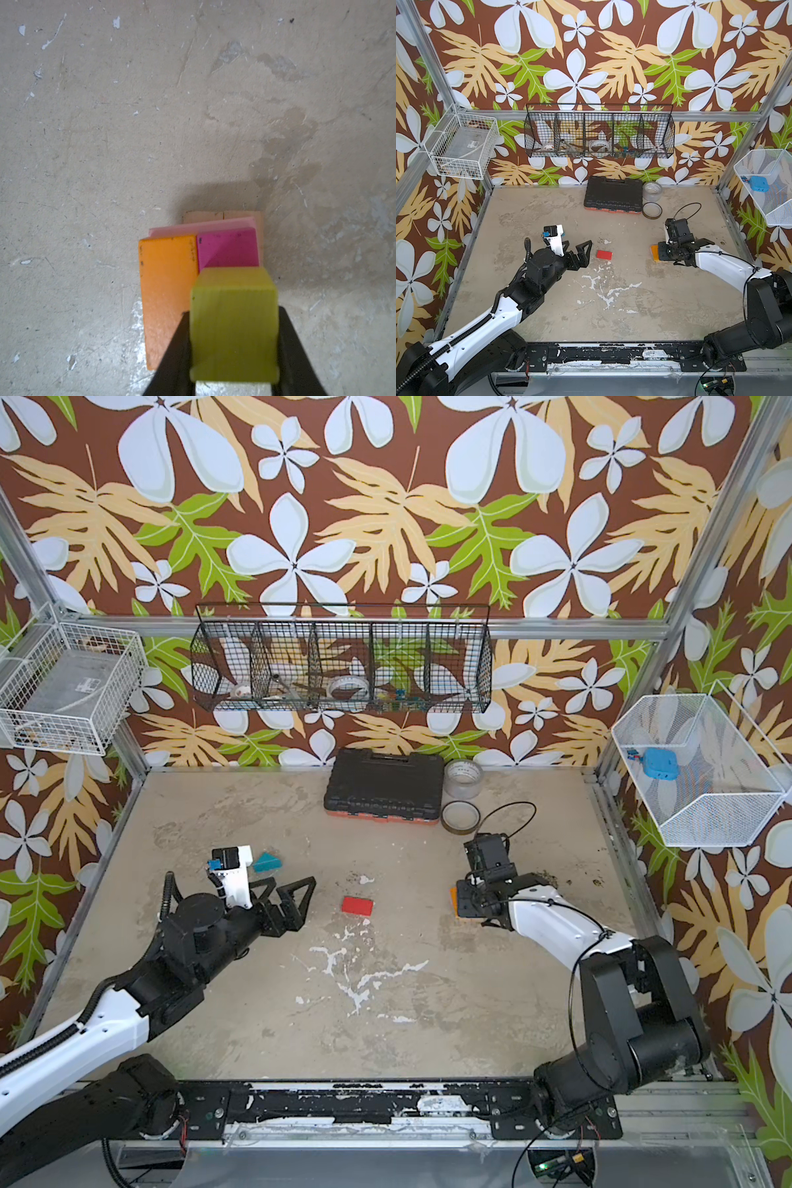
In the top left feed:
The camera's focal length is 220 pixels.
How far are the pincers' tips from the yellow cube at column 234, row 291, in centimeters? It's 2.9 cm.
